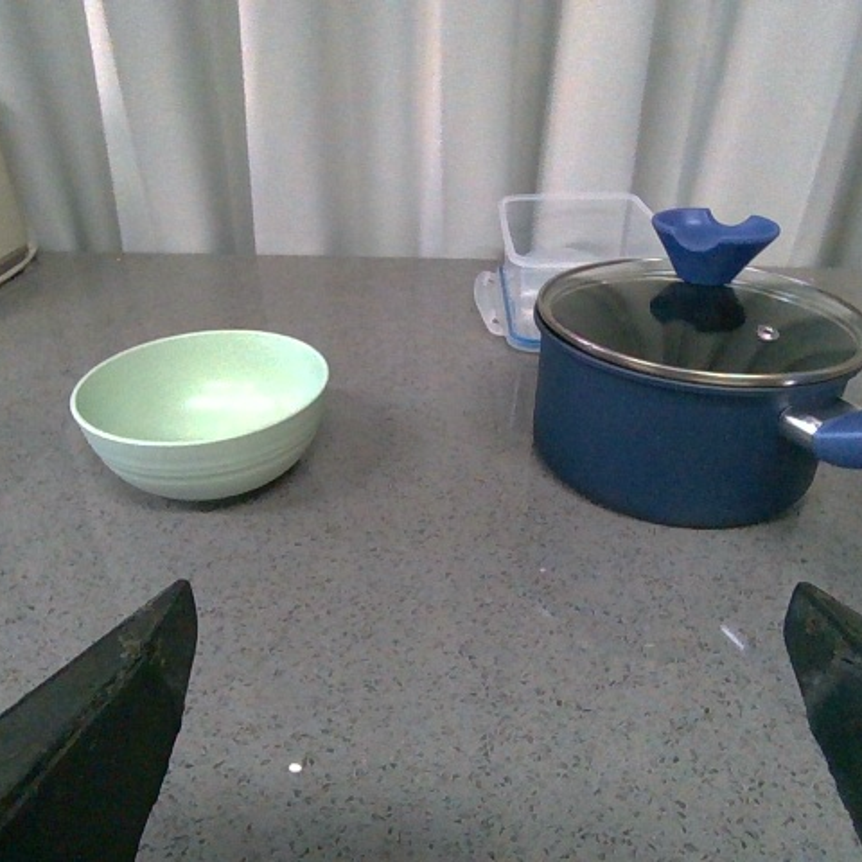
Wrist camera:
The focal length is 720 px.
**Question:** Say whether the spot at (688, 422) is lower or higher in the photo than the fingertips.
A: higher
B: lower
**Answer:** A: higher

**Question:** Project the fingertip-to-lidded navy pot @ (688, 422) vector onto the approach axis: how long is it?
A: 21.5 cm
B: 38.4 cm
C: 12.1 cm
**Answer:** A: 21.5 cm

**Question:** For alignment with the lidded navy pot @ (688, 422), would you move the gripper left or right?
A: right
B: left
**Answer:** A: right

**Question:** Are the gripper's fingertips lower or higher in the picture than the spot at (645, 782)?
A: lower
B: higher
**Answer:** B: higher

